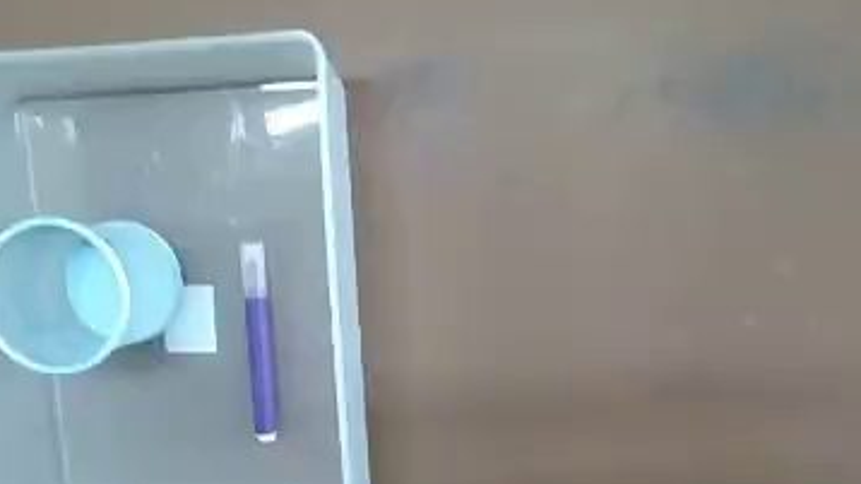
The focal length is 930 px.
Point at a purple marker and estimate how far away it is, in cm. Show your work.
Pixel: (263, 340)
Edge pixels: (253, 244), (268, 441)
Apparent size = √((268 − 253)² + (441 − 244)²) = 198 px
True size ≈ 13.2 cm
Distance from the camera = focal length × true size / apparent size = 930 × 13.2 / 198 = 62.0 cm
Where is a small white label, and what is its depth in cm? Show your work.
Pixel: (191, 321)
Edge pixels: (189, 287), (189, 352)
Apparent size = 352 − 287 = 65 px
True size ≈ 4.4 cm
Distance from the camera = focal length × true size / apparent size = 930 × 4.4 / 65 = 63.0 cm
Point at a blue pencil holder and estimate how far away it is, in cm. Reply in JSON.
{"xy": [54, 294], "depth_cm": 58.3}
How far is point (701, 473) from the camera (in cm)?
62.4
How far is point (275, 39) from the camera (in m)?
0.49
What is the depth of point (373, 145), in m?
0.60
